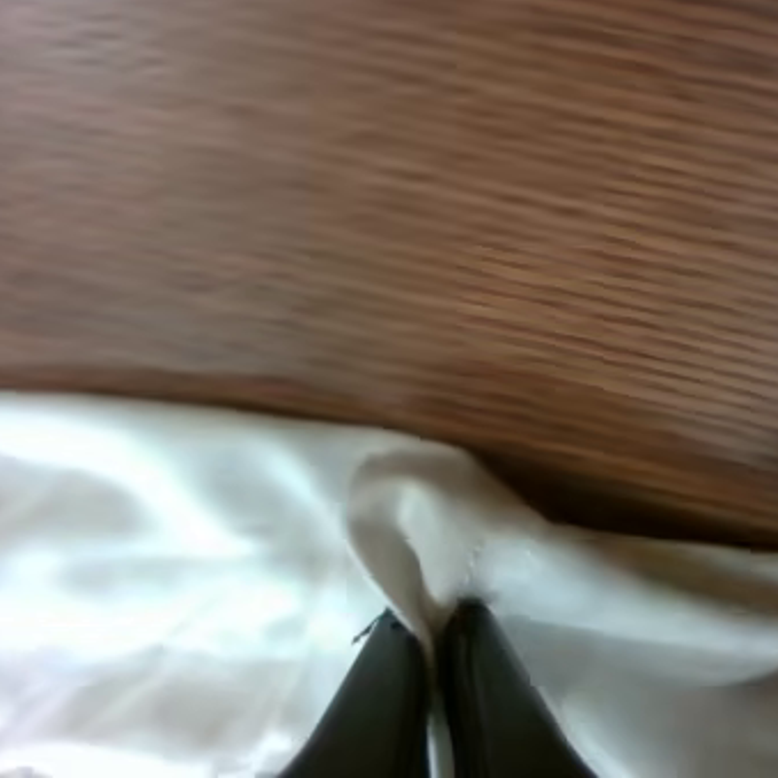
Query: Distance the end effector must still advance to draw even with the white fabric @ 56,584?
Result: 0.017 m.
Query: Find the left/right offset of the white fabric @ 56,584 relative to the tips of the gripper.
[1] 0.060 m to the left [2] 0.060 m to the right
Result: [1]
